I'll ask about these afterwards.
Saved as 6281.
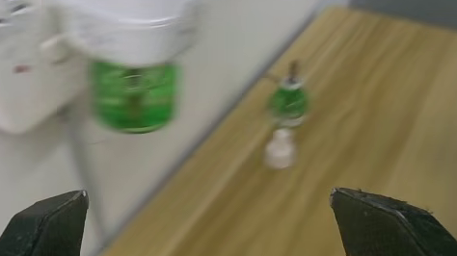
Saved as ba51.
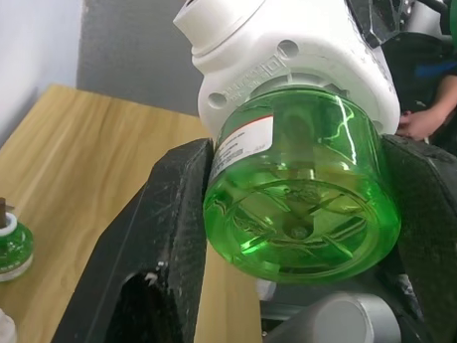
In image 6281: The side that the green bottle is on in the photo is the left.
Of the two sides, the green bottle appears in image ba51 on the right.
